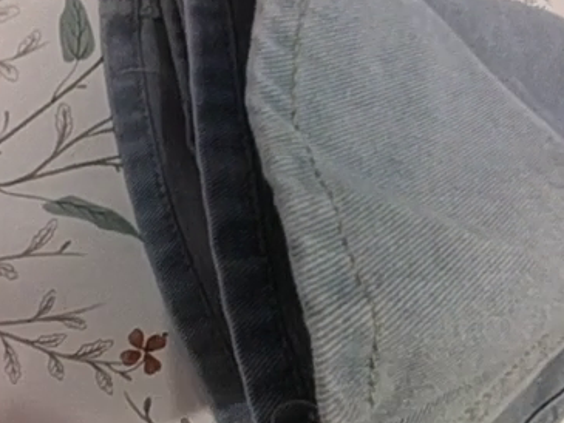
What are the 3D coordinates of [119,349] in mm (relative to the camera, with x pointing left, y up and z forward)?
(52, -44, 159)

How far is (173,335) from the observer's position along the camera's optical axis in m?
0.168

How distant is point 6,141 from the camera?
158 mm

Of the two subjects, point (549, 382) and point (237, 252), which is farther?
point (549, 382)

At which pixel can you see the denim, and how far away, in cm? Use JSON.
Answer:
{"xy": [459, 175], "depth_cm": 12.5}

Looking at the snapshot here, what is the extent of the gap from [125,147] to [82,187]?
0.020 metres

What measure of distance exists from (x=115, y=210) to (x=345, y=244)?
0.097 meters

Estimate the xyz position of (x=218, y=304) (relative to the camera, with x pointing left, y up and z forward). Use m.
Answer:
(0.021, -0.030, 0.170)

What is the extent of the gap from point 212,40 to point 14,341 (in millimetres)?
108

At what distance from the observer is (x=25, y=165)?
15.9 centimetres

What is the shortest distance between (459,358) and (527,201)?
0.055m

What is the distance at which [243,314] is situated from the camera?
0.473 ft

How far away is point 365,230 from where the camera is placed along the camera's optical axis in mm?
105

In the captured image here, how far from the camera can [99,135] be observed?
0.173 meters

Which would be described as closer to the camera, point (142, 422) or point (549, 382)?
point (142, 422)

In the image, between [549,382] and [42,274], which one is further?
[549,382]

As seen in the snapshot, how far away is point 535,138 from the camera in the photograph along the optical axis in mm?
150

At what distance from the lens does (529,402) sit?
0.214m
